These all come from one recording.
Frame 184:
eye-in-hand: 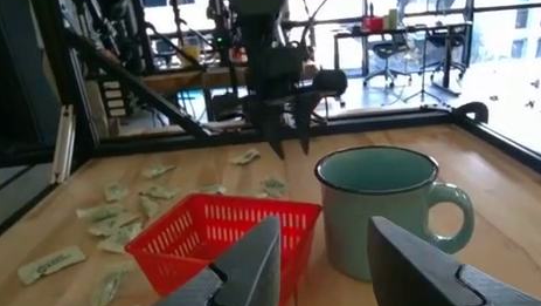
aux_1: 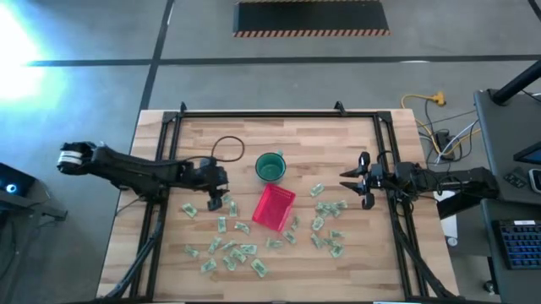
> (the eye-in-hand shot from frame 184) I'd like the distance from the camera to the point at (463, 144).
25.0 inches.
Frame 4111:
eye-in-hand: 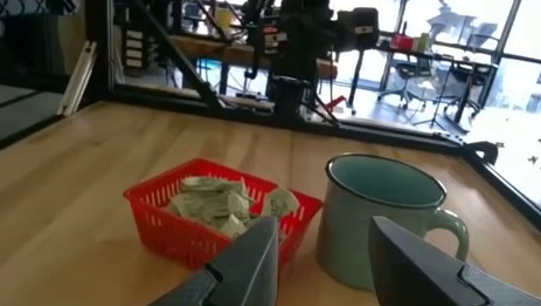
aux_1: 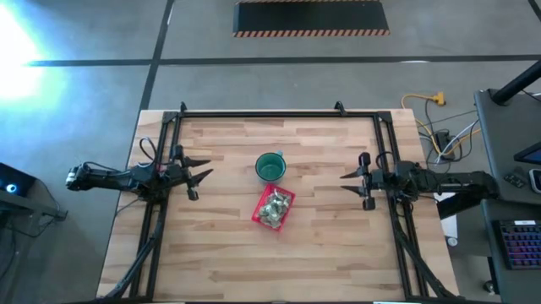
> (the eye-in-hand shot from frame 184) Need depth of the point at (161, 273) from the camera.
13.1 inches.
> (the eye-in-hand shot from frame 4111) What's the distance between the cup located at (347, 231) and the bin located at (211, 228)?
4.5 inches.
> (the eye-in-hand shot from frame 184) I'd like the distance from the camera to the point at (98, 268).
16.1 inches.
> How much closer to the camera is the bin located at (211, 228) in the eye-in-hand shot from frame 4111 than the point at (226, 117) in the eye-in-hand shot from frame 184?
7.8 inches.
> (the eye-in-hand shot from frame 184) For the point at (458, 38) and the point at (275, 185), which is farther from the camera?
The point at (458, 38).
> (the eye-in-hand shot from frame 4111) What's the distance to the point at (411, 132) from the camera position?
30.5 inches.
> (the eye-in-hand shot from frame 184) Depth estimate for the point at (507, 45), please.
161.5 inches.
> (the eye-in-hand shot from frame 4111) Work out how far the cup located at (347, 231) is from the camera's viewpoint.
12.6 inches.
